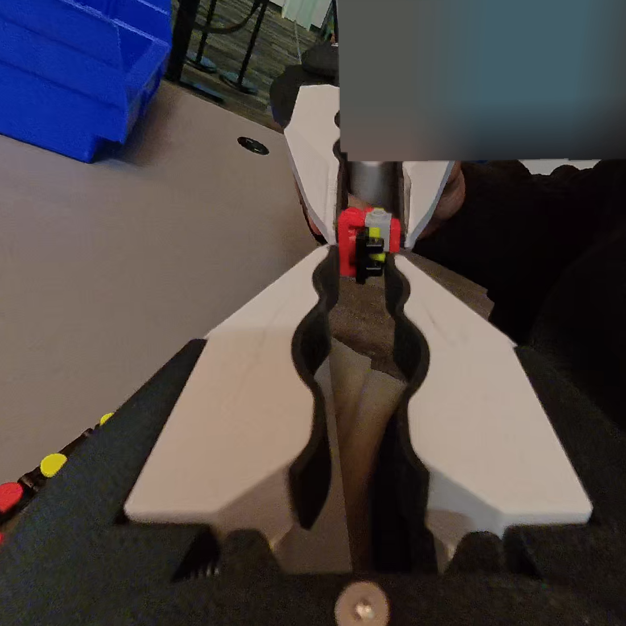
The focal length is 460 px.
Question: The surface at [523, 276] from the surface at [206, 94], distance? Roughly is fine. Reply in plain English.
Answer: That's roughly 257 centimetres.

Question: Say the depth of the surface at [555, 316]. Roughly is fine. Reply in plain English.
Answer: The depth is 25 centimetres.

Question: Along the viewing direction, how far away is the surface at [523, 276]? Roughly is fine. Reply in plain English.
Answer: The surface at [523, 276] sits about 37 centimetres away.

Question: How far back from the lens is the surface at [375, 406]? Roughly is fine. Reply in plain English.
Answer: I'd say 28 centimetres.

